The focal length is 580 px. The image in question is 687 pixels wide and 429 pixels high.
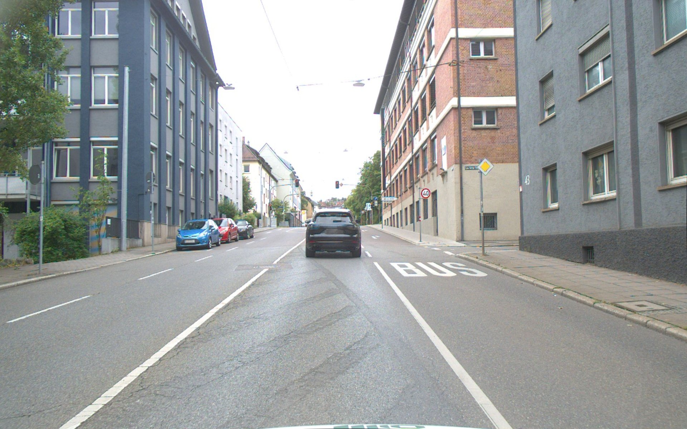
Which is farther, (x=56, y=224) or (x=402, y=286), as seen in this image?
(x=56, y=224)

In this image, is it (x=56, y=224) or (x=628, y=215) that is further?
(x=56, y=224)

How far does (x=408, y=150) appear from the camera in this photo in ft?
169

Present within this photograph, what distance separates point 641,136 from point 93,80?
1120 inches

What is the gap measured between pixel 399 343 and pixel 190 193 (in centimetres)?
3573

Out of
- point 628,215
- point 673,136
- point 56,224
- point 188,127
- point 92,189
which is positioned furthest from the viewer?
point 188,127

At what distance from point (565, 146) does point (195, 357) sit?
13340mm

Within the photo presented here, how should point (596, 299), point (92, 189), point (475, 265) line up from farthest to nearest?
1. point (92, 189)
2. point (475, 265)
3. point (596, 299)

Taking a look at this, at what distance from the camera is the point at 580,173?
15.5 m

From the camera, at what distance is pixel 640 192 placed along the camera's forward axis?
12.5 m

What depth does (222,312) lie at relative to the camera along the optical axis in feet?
29.6

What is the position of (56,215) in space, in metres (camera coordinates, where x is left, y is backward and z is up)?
(13.93, -27.49, -0.21)

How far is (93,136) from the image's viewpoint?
31259 millimetres

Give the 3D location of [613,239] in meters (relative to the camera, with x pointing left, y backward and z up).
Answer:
(-6.21, -13.58, -0.64)

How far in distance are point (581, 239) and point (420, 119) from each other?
1172 inches

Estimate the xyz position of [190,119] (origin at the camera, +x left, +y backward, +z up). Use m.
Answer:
(11.31, -41.07, 6.21)

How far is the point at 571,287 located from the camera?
1105 centimetres

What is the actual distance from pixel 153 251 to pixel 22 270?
943cm

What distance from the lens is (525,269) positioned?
14274 mm

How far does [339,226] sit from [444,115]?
17.0 m

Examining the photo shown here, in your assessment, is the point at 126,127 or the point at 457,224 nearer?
the point at 126,127

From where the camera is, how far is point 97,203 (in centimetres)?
2779

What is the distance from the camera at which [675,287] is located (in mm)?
10487
